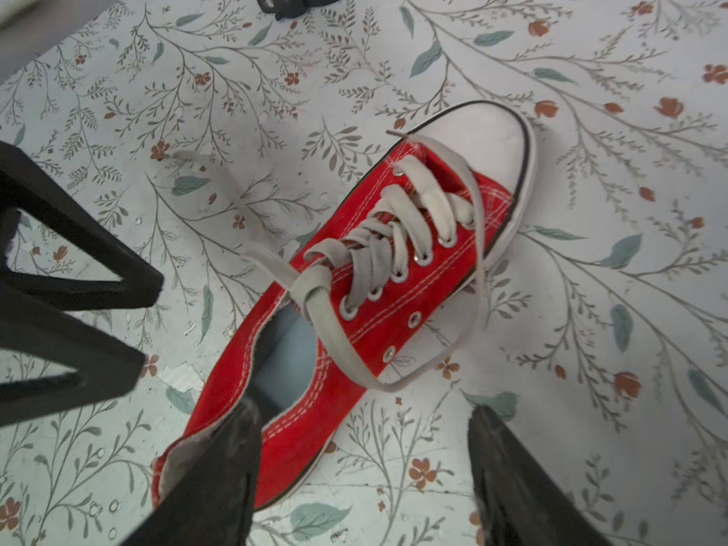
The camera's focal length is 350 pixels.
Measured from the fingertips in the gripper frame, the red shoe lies 4.6 cm to the right, 2.7 cm up and 11.5 cm forward.
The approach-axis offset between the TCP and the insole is 5.2 cm.
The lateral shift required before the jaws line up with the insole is 3.5 cm to the left.
